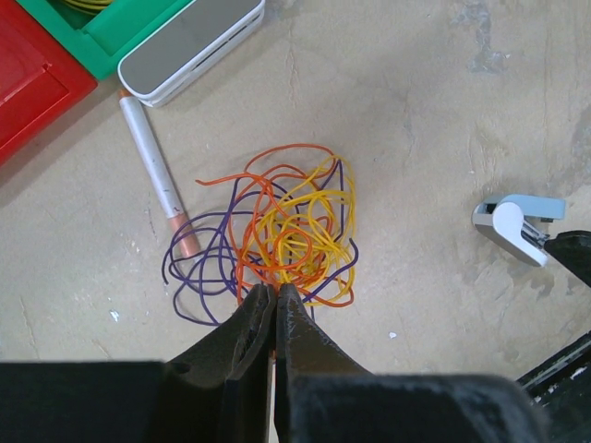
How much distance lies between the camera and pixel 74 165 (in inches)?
10.83

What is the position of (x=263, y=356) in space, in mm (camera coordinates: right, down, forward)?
(-7, 29, 84)

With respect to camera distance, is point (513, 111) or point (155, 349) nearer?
point (155, 349)

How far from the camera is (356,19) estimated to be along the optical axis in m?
0.294

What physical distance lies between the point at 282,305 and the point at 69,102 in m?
0.212

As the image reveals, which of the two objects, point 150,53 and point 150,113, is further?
point 150,113

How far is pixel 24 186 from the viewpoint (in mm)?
272

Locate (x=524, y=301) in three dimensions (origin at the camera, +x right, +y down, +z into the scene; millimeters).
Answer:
(193, 67, 331)

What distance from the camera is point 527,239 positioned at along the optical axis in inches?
11.90

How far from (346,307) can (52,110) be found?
0.242 metres

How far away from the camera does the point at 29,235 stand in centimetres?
27.5

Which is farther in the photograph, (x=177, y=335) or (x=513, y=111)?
(x=513, y=111)

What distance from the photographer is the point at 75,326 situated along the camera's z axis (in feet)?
0.930

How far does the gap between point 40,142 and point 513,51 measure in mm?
360

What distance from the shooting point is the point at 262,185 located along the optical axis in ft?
0.957

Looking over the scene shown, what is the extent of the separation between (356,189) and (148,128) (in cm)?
15.6

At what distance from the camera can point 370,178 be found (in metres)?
0.304
